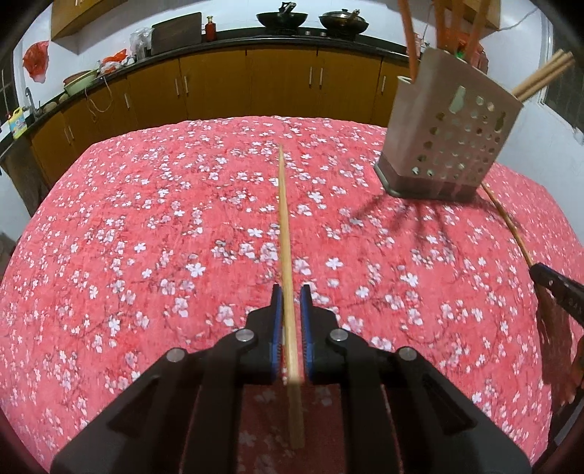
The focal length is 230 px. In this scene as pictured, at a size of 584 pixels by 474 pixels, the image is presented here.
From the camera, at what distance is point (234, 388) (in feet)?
0.176

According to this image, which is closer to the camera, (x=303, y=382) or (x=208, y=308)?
(x=303, y=382)

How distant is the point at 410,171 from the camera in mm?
177

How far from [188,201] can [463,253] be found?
0.815ft

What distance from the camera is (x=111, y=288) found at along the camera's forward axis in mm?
122

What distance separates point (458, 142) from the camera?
0.146 metres

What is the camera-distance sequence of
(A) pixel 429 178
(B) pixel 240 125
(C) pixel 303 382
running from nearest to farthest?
(C) pixel 303 382 → (A) pixel 429 178 → (B) pixel 240 125

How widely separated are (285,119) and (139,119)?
1.357 m

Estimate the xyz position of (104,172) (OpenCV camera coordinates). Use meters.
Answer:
(-0.252, -0.088, 0.215)

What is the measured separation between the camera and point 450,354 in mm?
104

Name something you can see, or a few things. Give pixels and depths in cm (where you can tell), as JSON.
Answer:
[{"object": "red floral tablecloth", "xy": [145, 226], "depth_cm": 16.0}, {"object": "wooden chopstick", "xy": [285, 226]}, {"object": "beige perforated utensil holder", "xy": [449, 131], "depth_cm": 13.8}]

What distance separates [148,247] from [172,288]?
4.6 centimetres

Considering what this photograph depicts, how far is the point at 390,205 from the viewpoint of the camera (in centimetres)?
18.8

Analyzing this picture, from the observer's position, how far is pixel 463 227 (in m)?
0.176

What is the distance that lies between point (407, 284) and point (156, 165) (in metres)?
0.276

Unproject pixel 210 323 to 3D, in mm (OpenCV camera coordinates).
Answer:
(-47, 50, 117)

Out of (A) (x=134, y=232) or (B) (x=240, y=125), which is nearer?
(A) (x=134, y=232)

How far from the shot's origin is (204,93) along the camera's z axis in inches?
40.09
